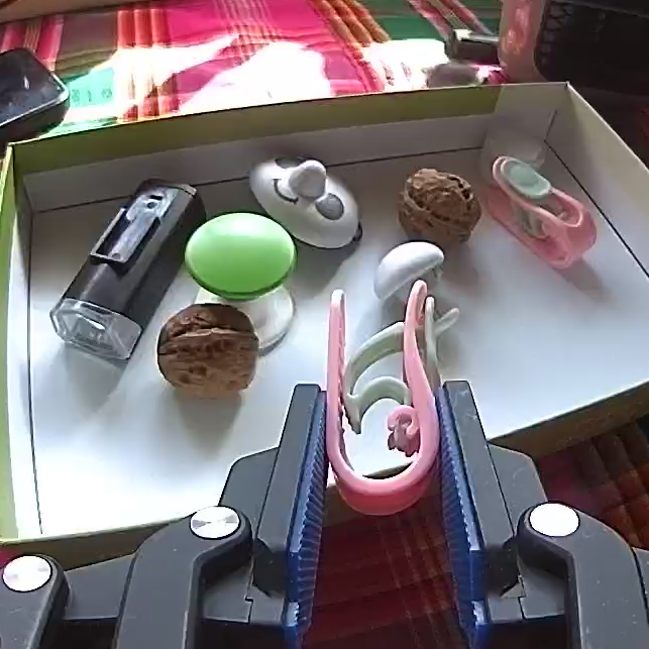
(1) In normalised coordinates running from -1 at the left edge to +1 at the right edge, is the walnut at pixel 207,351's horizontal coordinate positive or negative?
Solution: Negative
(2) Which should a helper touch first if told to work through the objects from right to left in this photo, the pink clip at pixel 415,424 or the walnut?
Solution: The pink clip
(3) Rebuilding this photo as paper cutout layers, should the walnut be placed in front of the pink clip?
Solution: No
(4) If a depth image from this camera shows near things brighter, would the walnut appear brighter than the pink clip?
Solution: No
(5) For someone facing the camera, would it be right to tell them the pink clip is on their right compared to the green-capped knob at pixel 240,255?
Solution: No
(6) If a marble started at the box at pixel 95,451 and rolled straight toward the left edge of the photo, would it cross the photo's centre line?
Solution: No
